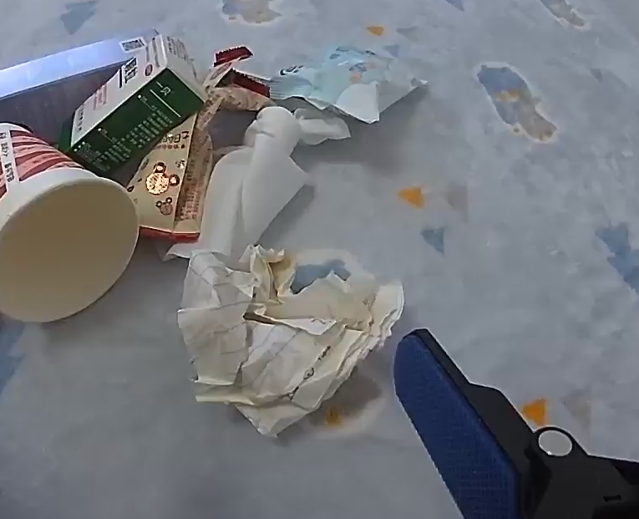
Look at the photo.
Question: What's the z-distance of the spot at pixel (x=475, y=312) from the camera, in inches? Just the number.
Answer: 9.7

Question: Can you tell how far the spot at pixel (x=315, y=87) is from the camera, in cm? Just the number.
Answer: 26.9

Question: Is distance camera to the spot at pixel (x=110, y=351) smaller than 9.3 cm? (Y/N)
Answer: N

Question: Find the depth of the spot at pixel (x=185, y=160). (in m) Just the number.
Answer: 0.239

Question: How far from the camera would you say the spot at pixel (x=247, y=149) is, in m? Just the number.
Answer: 0.251

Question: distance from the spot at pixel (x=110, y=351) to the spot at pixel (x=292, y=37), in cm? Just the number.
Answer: 26.8

